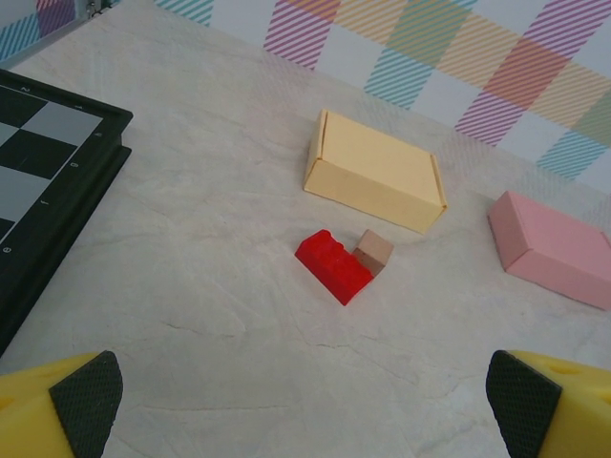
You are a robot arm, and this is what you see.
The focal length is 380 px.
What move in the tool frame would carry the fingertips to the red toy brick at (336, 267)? In the end effector's own frame, reaching the red toy brick at (336, 267) takes a move of 3.0 cm to the right, 9.4 cm down and 20.1 cm forward.
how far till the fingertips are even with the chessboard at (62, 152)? Roughly 19.7 cm ahead of the tips.
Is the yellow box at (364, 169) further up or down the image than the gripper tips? In the image, the yellow box at (364, 169) appears further up.
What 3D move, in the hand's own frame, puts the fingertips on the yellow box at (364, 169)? The fingertips will meet the yellow box at (364, 169) after a gripper-frame move of 6.7 cm to the right, 4.2 cm down and 31.0 cm forward.
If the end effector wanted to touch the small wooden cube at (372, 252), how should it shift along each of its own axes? In the gripper frame, the offset from the fingertips to the small wooden cube at (372, 252) is 6.3 cm to the right, 8.9 cm down and 21.8 cm forward.
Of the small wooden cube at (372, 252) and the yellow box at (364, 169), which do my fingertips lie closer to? Nearer: the small wooden cube
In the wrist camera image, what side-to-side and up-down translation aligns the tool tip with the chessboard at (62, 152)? Translate 17.1 cm to the left and 0.6 cm up.
